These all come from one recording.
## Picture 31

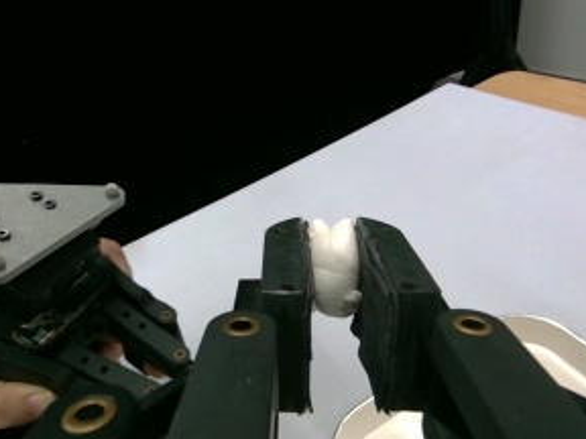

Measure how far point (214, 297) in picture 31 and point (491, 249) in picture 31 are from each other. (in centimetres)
22.7cm.

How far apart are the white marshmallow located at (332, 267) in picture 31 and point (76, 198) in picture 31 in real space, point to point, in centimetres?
13.4cm.

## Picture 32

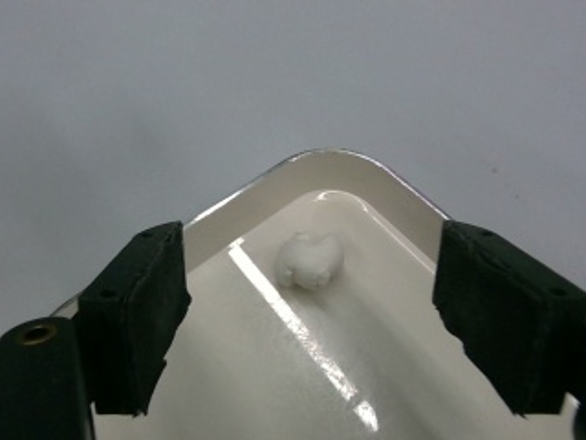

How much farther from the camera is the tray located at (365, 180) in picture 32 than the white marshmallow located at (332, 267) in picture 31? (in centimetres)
7.0cm.

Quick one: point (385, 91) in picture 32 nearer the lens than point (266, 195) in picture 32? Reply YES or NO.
NO.

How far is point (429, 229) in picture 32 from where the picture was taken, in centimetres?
14.9cm.

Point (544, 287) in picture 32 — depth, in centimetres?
6.8cm.

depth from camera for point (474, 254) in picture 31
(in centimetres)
33.0cm.

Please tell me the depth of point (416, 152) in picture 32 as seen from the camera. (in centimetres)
18.5cm.

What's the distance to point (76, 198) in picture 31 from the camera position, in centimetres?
18.2cm.

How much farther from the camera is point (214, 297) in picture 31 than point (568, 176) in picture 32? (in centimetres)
20.8cm.

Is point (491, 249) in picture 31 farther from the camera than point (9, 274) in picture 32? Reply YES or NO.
YES.

